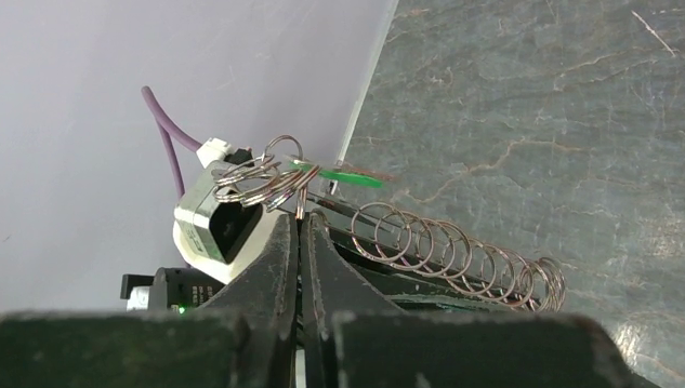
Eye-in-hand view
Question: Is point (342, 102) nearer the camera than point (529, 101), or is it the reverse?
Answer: That's point (529, 101).

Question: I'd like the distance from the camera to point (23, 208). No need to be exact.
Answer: I'd estimate 57cm.

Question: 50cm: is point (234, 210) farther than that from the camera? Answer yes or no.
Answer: No

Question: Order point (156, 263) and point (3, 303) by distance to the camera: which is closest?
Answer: Looks like point (3, 303).

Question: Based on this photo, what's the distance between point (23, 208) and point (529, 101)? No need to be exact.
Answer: I get 64cm.

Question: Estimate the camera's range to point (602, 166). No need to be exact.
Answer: Estimated at 49cm.

